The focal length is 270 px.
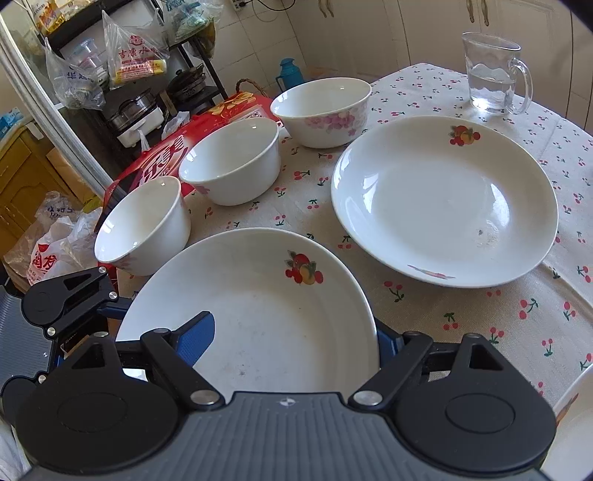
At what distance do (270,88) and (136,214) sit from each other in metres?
1.614

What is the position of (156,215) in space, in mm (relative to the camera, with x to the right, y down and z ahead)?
(-144, -42, 279)

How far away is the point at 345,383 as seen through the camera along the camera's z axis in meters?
0.114

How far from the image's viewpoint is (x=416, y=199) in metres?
0.209

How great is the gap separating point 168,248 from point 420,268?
20.3cm

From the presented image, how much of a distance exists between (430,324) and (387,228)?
0.081 meters

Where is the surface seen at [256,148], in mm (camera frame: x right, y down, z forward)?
(-33, -112, 278)

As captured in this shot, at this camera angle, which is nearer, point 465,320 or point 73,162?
point 465,320

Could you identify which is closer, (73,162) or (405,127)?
(405,127)

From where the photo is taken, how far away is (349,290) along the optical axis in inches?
5.12

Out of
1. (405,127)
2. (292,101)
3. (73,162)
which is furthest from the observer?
(73,162)

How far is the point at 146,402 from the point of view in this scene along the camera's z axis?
0.051 meters

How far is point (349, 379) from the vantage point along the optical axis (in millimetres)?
113

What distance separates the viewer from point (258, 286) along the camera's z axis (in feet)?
0.569

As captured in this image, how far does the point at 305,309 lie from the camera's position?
0.153 m

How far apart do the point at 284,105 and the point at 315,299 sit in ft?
0.782

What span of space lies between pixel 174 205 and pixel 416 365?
0.214 m

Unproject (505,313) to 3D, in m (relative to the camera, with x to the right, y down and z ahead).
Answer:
(0.140, 0.038, 0.133)

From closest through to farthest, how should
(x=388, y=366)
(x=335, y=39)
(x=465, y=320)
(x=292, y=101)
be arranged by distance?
(x=388, y=366)
(x=465, y=320)
(x=292, y=101)
(x=335, y=39)

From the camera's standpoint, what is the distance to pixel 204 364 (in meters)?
0.154

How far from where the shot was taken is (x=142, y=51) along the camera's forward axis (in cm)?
78.4

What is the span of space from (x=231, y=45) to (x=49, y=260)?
57.75 inches
